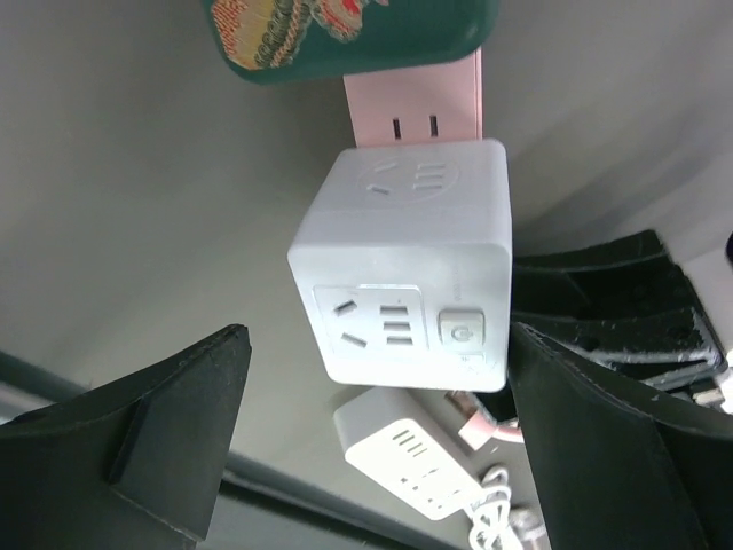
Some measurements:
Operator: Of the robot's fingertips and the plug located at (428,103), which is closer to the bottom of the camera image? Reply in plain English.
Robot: The robot's fingertips are nearer the bottom of the camera image than the plug located at (428,103).
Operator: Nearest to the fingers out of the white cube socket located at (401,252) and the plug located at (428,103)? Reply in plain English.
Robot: The answer is the white cube socket.
